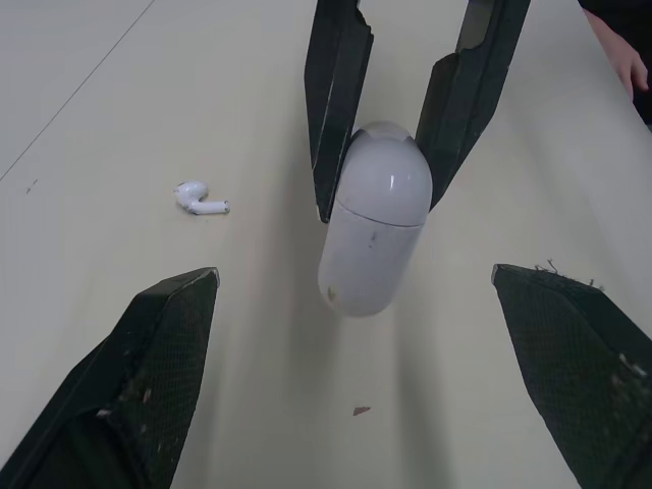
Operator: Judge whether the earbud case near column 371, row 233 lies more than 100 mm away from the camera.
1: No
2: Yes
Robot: 1
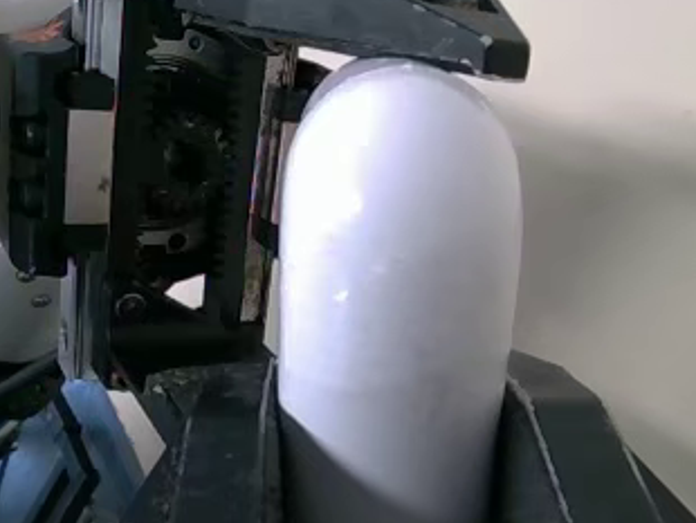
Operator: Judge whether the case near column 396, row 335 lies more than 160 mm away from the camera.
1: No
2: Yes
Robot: 1
